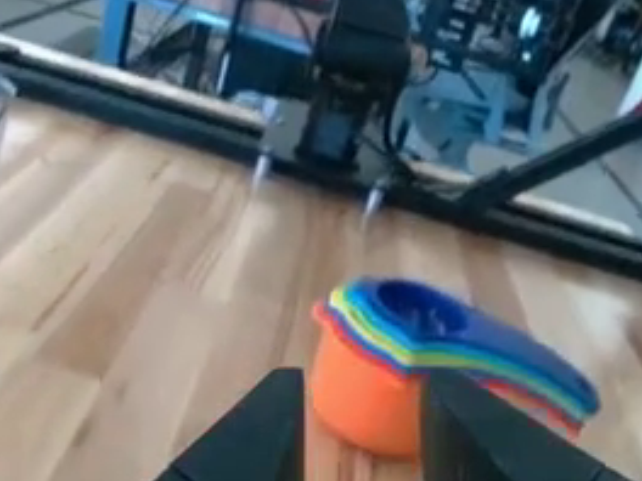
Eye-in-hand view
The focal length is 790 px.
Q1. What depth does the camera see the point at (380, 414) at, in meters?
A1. 0.387m

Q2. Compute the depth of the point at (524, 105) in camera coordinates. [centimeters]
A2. 264.6cm

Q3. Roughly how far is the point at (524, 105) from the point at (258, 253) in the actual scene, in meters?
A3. 2.232m

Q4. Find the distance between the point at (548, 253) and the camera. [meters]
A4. 0.767m

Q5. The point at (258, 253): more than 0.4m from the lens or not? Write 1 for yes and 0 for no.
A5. 1

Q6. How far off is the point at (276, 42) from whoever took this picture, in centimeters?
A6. 181.3cm

